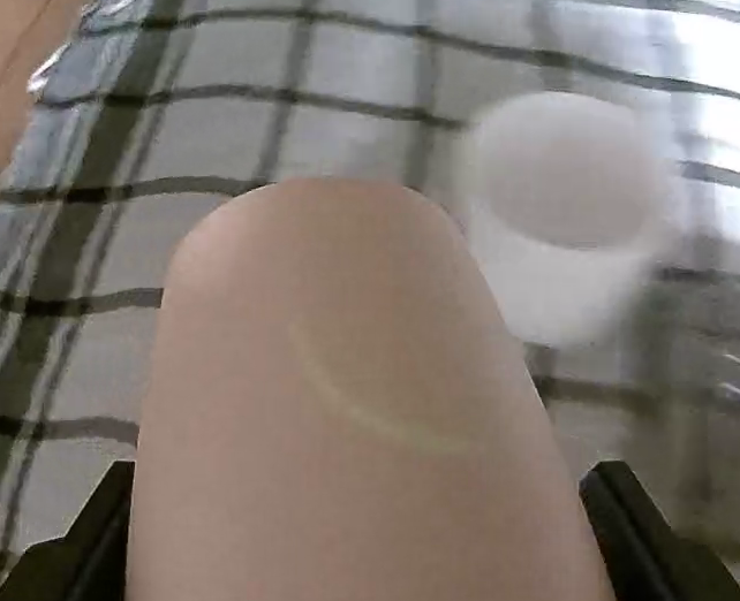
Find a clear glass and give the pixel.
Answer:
[727, 347]

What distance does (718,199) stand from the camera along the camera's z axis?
0.267 m

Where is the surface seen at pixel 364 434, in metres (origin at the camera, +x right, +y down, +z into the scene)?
(-0.001, 0.017, 0.090)

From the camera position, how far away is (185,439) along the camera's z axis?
96 mm

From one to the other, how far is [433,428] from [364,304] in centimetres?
2.2

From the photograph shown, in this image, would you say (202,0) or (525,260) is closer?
(525,260)

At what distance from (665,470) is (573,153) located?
0.368 ft

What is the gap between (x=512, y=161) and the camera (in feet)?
0.689

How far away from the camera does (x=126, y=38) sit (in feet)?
1.088

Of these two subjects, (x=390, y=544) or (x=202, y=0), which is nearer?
(x=390, y=544)

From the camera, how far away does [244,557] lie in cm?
8.0

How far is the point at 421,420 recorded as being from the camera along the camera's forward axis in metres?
0.092

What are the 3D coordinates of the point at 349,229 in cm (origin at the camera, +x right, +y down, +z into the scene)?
(-0.3, -1.1, 11.4)

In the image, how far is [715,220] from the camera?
26.3 centimetres

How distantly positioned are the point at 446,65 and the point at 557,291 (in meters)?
0.142

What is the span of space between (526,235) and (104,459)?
166mm

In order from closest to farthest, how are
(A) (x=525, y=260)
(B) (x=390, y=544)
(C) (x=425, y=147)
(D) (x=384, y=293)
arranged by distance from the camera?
(B) (x=390, y=544) → (D) (x=384, y=293) → (A) (x=525, y=260) → (C) (x=425, y=147)

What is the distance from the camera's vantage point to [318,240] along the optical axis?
0.111m

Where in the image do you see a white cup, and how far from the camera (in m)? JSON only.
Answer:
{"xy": [560, 208], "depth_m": 0.200}

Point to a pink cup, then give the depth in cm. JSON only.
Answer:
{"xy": [359, 531], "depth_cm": 8.1}
